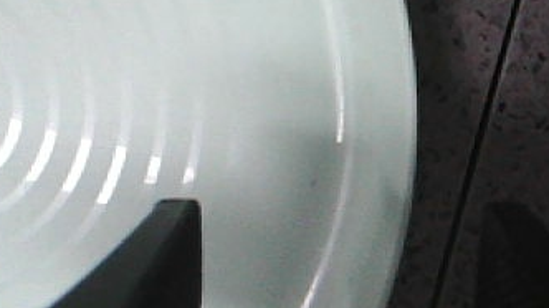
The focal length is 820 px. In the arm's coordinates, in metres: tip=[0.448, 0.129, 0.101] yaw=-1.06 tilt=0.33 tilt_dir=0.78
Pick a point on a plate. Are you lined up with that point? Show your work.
Plate: at (66, 15)
Going straight down, the gripper lands at: (352, 223)
Offset right in the image ≈ -0.056 m
Offset up in the image ≈ 0.035 m
Image right, in the arm's axes = (cos(yaw), sin(yaw)) = (cos(-1.06), sin(-1.06)) = (0.489, -0.872)
Image up, in the arm's axes = (-sin(yaw), cos(yaw)) = (0.872, 0.489)
Move = offset right × image right + offset up × image up = -0.056 × (0.489, -0.872) + 0.035 × (0.872, 0.489) = (0.003, 0.066) m
New position = tip + move = (0.448, 0.129) + (0.003, 0.066) = (0.451, 0.195) m
Distance to move = √(0.003² + 0.066²) = 0.066 m
Lined up (within 0.02 m)? 0.066 ≥ 0.02, so no
